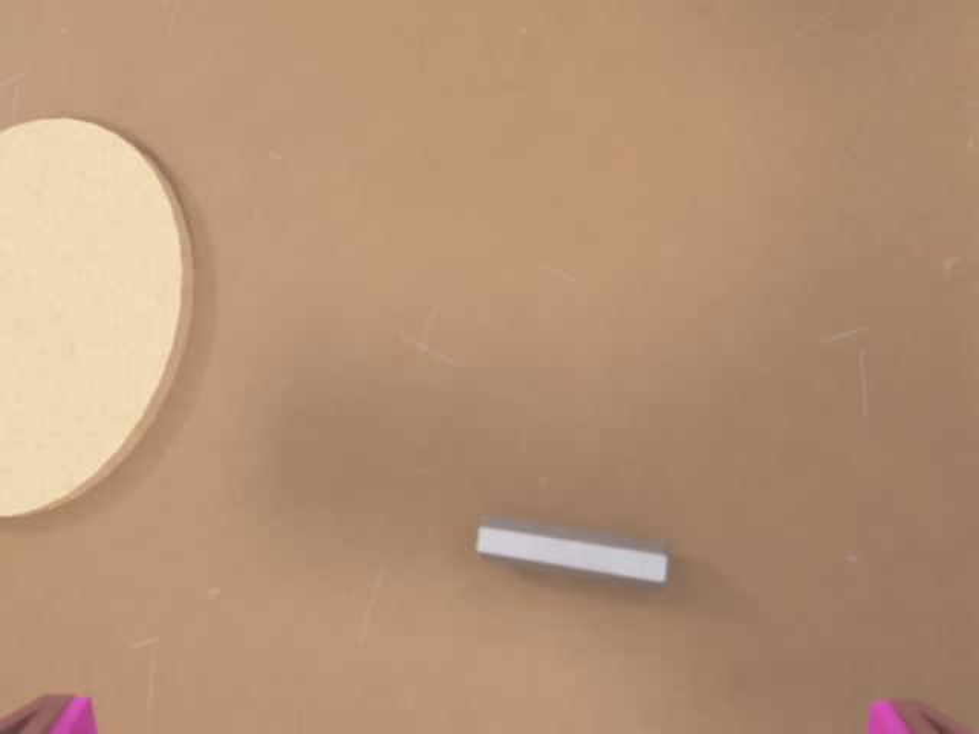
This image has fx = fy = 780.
Compute the lateral displacement of the coaster seen at (83, 306) from the center of the fingertips.
1: right by 4 inches 2: left by 4 inches
-> 2
What's the distance between the gripper's fingertips and the surface at (219, 317)?
1: 4 inches 2: 1 inch 3: 9 inches 4: 2 inches
-> 1
How much reach is still needed along the approach axis to get level with the coaster seen at (83, 306)?
1: 4 inches 2: 13 inches 3: 7 inches
-> 1
Which is closest to the pincers, the surface at (321, 383) or the driver bit seen at (575, 552)?
1: the driver bit seen at (575, 552) 2: the surface at (321, 383)
-> 1
